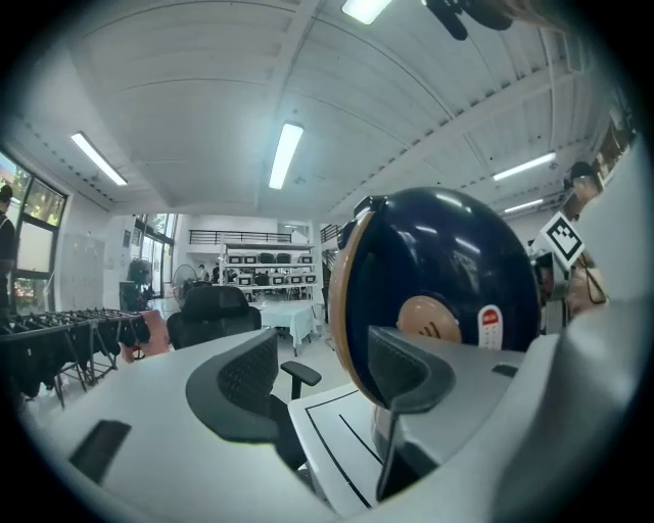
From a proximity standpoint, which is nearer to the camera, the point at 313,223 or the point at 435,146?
the point at 435,146

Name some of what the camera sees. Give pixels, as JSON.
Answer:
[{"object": "blue lid", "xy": [439, 296]}]

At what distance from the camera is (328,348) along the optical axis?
2208 mm

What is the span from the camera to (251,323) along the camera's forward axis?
81.8cm

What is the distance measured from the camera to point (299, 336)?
2047mm

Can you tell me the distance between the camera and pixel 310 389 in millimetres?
1308

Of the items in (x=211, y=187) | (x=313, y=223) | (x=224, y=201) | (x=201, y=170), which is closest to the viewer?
(x=201, y=170)

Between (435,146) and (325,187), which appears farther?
(325,187)

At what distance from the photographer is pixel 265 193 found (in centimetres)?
283.4

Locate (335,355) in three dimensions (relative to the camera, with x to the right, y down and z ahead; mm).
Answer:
(141, 1429, 1990)

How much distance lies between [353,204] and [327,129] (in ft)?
6.168

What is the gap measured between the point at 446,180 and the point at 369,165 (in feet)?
5.660

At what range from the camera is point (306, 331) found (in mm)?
2274

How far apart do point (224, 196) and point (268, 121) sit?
2.068 m

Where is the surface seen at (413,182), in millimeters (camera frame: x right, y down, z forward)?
(1739, -1482, 2661)

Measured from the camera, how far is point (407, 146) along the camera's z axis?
70.25 inches

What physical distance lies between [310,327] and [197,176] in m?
3.132

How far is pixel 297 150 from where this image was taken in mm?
1871
